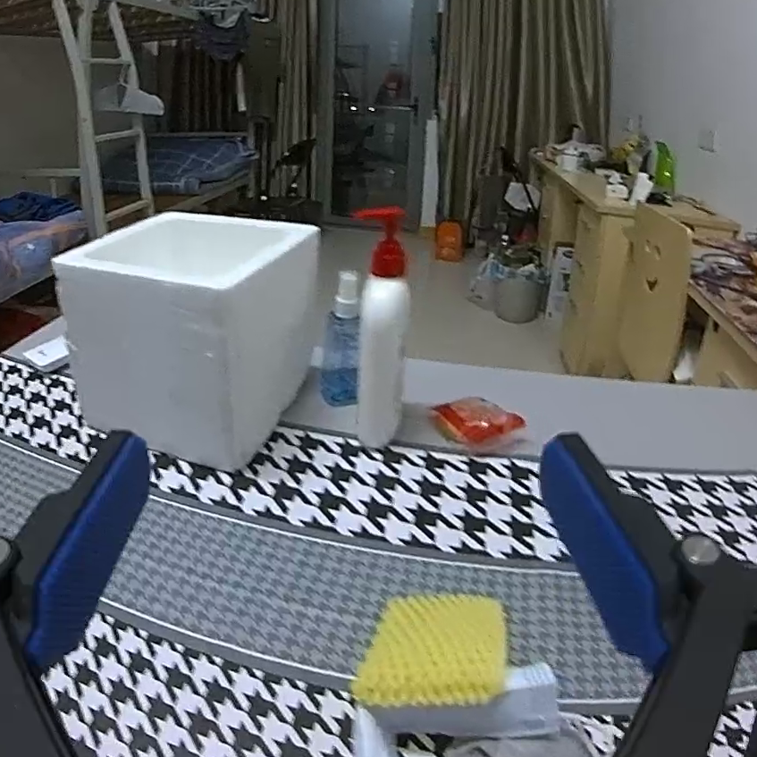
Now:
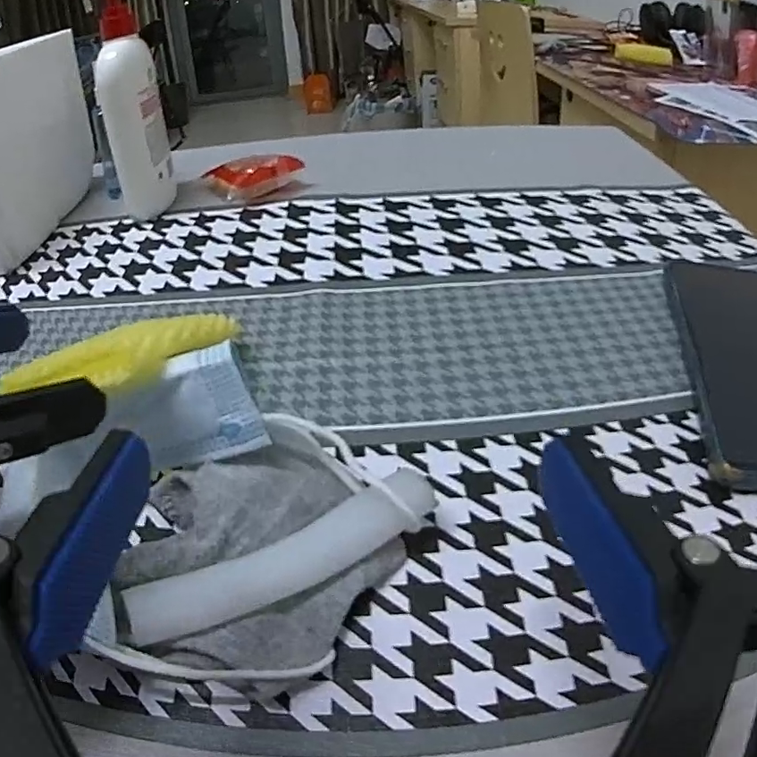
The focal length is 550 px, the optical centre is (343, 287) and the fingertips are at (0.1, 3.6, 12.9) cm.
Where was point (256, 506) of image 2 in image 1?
out of view
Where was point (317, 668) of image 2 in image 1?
out of view
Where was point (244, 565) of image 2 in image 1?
out of view
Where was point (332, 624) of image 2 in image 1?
out of view
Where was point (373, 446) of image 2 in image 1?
[596, 716]
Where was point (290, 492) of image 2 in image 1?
out of view
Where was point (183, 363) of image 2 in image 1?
[516, 678]
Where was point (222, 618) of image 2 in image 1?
out of view
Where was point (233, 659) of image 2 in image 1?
out of view
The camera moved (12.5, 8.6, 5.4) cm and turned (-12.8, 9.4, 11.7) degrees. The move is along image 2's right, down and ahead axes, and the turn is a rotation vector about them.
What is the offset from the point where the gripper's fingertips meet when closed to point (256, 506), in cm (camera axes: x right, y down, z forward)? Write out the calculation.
Match in image 1: out of view, so can't triangulate
Depth: about 17.4 cm
Right of the camera: about -2.9 cm
Down from the camera: about 7.4 cm
Offset = (right, down, depth) - fingertips = (-2.9, 7.4, 17.4) - (0.1, 3.6, 12.9) = (-3.0, 3.8, 4.5) cm
If I closed now, would that point be between the fingertips? no
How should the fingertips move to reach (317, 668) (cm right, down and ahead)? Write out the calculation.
Match in image 1: out of view, so can't triangulate
Depth: about 13.3 cm
Right of the camera: about -0.8 cm
Down from the camera: about 11.2 cm
Offset = (right, down, depth) - fingertips = (-0.8, 11.2, 13.3) - (0.1, 3.6, 12.9) = (-0.9, 7.6, 0.4) cm
If I closed now, would that point be between the fingertips? no
